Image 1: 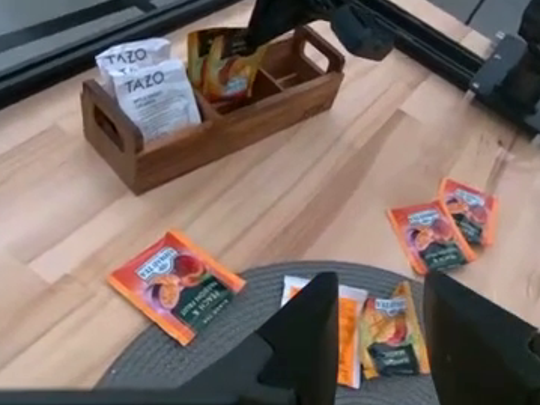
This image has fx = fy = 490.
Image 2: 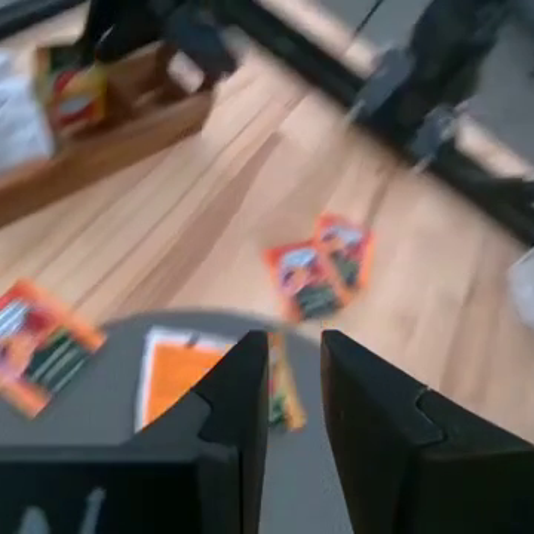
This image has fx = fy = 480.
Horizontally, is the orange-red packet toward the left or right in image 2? left
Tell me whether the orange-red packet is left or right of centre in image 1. left
